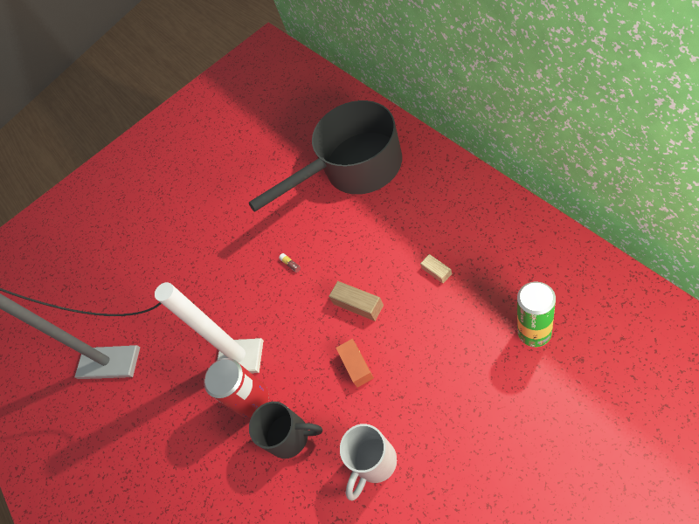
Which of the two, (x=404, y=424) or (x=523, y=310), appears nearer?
(x=523, y=310)

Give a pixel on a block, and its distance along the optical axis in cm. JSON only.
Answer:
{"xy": [436, 268], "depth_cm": 101.5}

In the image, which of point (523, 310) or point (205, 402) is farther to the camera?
point (205, 402)

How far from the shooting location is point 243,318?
109.1cm

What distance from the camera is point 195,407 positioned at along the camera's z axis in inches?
40.27

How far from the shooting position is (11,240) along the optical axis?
1368mm

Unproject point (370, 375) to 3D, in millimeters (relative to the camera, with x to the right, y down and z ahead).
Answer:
(36, 190, 952)

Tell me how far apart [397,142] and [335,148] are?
0.555 ft

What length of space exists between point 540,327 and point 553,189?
34.8 cm

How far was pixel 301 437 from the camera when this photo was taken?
0.918 meters

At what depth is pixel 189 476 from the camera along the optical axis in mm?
962

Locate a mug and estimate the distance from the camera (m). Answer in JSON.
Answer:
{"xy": [364, 456], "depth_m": 0.900}

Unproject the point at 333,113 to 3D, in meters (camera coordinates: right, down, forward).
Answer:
(-0.033, -0.308, 1.179)

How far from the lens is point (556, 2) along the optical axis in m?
0.761

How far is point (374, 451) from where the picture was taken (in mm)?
900

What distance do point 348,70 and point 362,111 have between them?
12.74 inches

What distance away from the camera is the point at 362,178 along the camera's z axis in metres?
1.122

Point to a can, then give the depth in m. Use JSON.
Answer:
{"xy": [235, 387], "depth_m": 0.888}

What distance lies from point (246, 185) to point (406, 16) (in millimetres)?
483

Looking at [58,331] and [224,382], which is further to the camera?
[58,331]

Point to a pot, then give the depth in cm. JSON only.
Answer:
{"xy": [348, 145], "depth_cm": 123.8}
